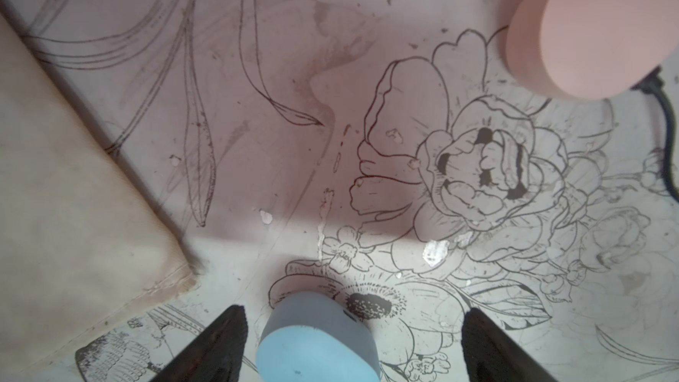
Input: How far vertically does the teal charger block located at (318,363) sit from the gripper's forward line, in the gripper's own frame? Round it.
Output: 0.03 meters down in the tool frame.
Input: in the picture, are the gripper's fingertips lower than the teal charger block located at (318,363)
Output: No.
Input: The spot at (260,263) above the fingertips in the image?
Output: Yes.
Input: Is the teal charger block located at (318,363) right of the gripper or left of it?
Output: Left, that's it.
